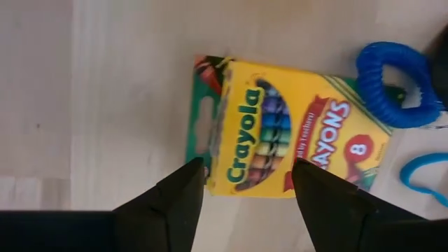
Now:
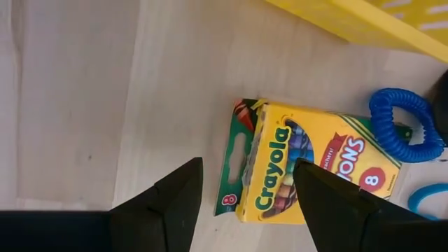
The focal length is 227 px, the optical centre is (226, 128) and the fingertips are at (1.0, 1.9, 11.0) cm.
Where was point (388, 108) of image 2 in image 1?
[378, 67]
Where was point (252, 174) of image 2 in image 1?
[220, 143]
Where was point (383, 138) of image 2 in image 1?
[371, 101]
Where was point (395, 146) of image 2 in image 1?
[385, 110]
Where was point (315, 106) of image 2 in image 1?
[292, 64]
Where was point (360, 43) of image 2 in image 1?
out of view
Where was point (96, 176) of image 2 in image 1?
[48, 146]
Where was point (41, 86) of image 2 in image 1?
out of view
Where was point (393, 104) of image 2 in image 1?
[384, 62]
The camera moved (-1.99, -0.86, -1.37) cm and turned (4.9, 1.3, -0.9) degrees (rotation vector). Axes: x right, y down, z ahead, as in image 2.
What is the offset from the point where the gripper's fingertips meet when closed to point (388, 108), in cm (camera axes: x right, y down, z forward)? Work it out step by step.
Match in image 1: (378, 67)
Lens distortion: small
Without the rotation = (378, 67) rotated by (-4.9, -1.3, 0.9) degrees = (369, 90)
Parallax in x = 369 - 388 = -19 px
Pixels from centre = 369 - 226 = 143 px
Depth = (focal length · move right - pixels from centre · move ahead) / parallax = (227 · (-1.99) - 143 · (-1.37)) / (-19) = (-451.73 - (-195.91)) / (-19) = -255.82 / (-19) = 13.5 cm
Right of the camera = (x - centre x) · depth / focal length = (388 - 226) · 13.5 / 227 = 9.6 cm
Down from the camera = (y - centre y) · depth / focal length = (108 - 128) · 13.5 / 227 = -1.2 cm
Offset = (right, down, depth) - fingertips = (9.6, -1.2, 13.5) - (1.0, 1.9, 11.0) = (8.6, -3.1, 2.5) cm
Between the fingers? no
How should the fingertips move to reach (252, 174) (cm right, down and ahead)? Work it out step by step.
Match in image 1: (220, 143)
Lens distortion: small
Without the rotation = (220, 143) rotated by (-4.9, -1.3, 0.9) degrees = (214, 163)
Parallax in x = 214 - 252 = -38 px
Pixels from centre = 214 - 226 = -12 px
Depth = (focal length · move right - pixels from centre · move ahead) / parallax = (227 · (-1.99) - (-12) · (-1.37)) / (-38) = (-451.73 - 16.44) / (-38) = -468.17 / (-38) = 12.3 cm
Right of the camera = (x - centre x) · depth / focal length = (252 - 226) · 12.3 / 227 = 1.4 cm
Down from the camera = (y - centre y) · depth / focal length = (174 - 128) · 12.3 / 227 = 2.5 cm
Offset = (right, down, depth) - fingertips = (1.4, 2.5, 12.3) - (1.0, 1.9, 11.0) = (0.4, 0.6, 1.3) cm
Between the fingers? maybe
